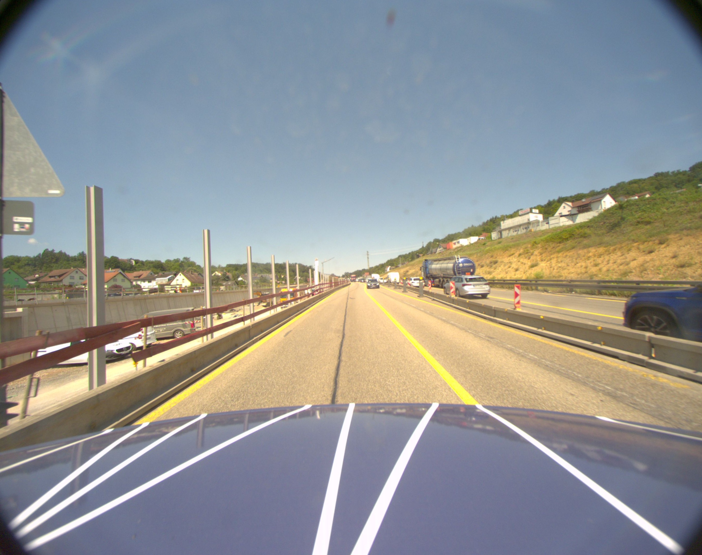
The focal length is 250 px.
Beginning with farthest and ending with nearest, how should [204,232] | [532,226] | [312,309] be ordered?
[532,226]
[312,309]
[204,232]

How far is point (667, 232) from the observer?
56.9ft

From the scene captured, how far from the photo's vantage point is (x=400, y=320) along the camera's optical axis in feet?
31.0

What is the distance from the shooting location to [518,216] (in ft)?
249

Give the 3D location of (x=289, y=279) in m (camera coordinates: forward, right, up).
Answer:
(26.35, -6.74, 0.10)

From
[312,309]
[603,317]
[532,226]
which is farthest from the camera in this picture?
[532,226]

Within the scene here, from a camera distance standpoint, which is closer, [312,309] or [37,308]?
[312,309]

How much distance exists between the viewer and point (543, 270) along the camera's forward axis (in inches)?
1001

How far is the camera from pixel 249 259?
53.8 ft

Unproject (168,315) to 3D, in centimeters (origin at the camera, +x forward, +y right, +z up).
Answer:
(2130, -1591, -306)

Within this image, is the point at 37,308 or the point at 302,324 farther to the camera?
the point at 37,308

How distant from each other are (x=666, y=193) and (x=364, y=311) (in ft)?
110

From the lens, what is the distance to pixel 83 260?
6.26 m

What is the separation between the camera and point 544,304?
12.1 metres

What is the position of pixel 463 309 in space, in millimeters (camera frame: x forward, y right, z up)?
(10467, 4704, -1240)

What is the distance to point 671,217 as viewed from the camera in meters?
18.6

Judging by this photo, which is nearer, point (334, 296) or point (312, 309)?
point (312, 309)

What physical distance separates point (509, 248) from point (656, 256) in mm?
25011

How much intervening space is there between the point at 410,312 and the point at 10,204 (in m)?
11.0

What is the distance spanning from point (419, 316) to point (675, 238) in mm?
20365

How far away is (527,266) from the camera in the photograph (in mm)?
29489

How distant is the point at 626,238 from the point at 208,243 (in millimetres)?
30868

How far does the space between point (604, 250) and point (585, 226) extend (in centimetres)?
785
